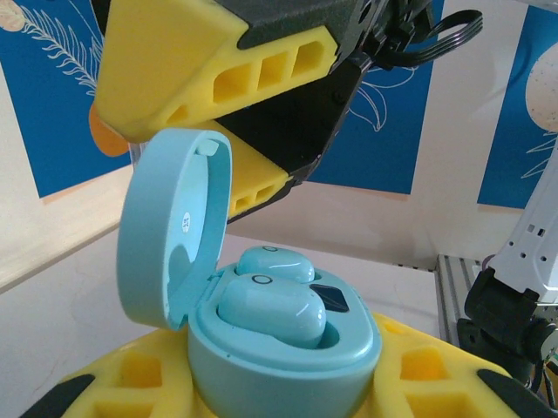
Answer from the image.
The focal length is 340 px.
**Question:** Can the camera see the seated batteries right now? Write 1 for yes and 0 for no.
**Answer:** 0

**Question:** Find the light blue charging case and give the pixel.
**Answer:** <287, 357>

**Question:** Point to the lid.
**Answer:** <166, 227>

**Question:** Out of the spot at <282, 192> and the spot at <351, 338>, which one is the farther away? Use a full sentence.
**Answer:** As for the spot at <282, 192> and the spot at <351, 338>, the farther away is the spot at <282, 192>.

